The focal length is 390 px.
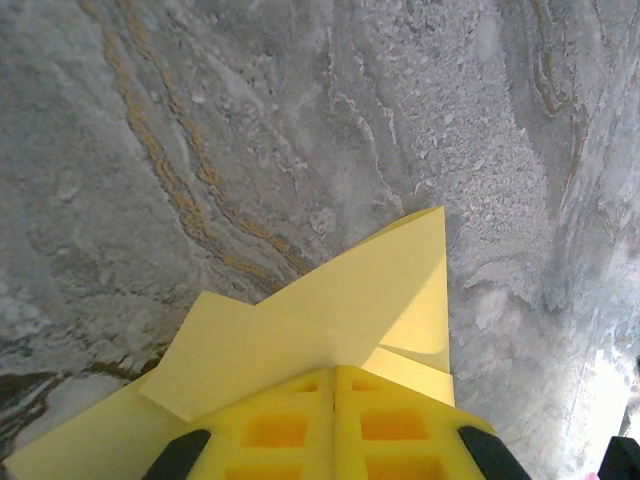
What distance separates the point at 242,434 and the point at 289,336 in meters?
0.02

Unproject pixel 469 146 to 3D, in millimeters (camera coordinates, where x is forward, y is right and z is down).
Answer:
(113, 42, -27)

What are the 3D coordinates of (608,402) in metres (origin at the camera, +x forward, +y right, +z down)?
(0.388, 0.283, 0.162)

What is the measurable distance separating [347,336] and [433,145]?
0.05m

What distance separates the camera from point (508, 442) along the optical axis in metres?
0.20

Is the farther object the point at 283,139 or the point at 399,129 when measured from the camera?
the point at 399,129

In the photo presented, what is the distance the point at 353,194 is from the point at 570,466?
0.37m

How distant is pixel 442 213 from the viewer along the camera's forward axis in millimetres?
110

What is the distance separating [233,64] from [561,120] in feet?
0.47

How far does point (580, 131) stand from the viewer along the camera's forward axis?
17.2cm

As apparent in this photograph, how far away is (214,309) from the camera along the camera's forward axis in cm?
6.8

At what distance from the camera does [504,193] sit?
135mm

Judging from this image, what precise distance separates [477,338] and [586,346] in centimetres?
18.1

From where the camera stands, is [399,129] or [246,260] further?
[399,129]

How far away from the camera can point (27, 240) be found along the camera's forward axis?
49mm

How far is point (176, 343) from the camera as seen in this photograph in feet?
0.21

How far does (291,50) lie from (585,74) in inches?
5.98

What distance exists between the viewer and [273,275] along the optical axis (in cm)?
7.6

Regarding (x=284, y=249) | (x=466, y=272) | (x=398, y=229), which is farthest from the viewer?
(x=466, y=272)

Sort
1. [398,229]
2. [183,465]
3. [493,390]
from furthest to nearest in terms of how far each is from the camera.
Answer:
1. [493,390]
2. [398,229]
3. [183,465]

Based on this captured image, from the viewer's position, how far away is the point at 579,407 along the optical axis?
300 mm

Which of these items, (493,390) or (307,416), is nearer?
(307,416)

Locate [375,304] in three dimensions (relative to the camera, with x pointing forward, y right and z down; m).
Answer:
(0.096, 0.012, 0.016)
